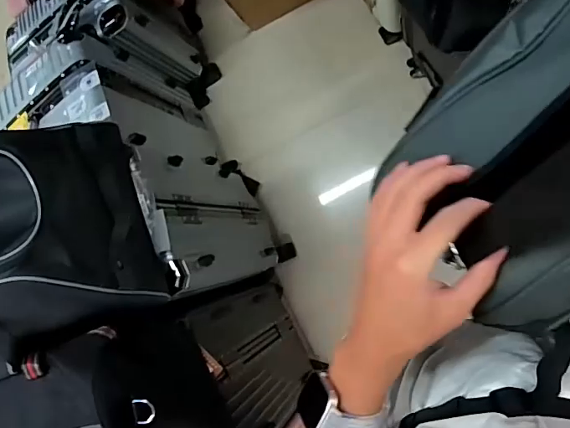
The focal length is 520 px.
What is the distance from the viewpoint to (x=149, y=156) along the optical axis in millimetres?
907

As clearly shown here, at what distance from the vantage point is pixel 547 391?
346 millimetres

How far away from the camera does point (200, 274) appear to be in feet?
2.862

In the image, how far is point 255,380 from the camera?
3.120 feet

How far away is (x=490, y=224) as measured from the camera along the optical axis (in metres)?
0.321

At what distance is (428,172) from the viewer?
35.0 centimetres

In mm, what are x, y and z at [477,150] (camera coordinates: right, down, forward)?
(135, -47, 347)

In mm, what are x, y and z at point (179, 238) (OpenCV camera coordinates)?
(-177, 38, 841)

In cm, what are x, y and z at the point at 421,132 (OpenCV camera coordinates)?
(10.4, -6.4, 38.6)

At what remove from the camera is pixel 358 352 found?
350mm

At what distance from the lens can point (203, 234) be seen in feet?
3.048

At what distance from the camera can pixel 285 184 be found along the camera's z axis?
4.438 ft
